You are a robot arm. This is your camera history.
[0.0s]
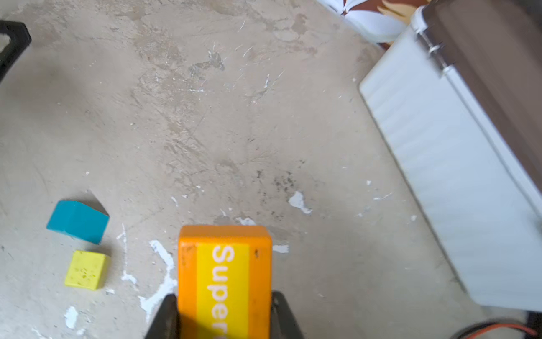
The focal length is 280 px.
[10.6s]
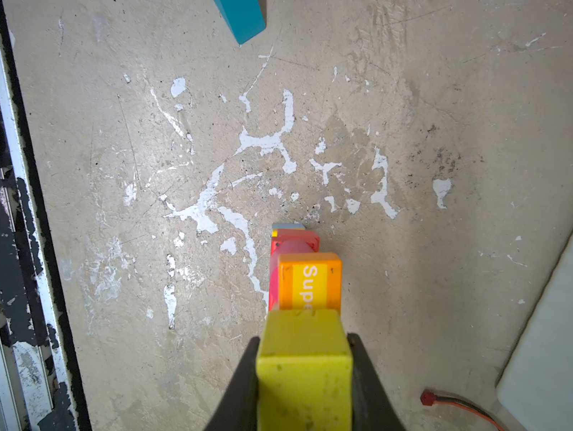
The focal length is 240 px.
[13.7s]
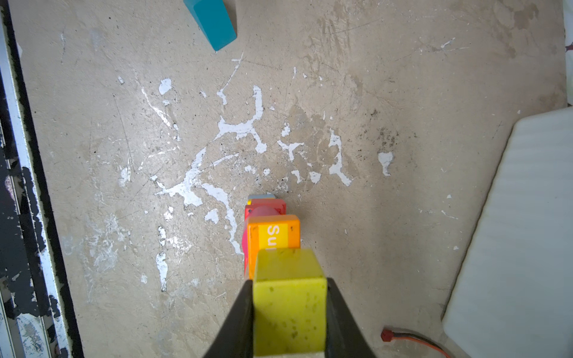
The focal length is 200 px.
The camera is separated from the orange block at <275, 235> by 10.7 centimeters.
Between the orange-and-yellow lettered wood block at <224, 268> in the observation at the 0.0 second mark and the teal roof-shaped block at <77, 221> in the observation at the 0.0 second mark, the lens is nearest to the orange-and-yellow lettered wood block.
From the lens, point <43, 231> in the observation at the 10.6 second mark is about 22.8 centimeters away.
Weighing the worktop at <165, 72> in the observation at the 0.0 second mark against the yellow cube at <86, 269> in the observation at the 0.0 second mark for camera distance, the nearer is the yellow cube.
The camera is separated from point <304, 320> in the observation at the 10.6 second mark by 9.0 centimeters.
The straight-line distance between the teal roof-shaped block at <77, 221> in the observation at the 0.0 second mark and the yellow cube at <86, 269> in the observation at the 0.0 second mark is 4.6 centimeters.
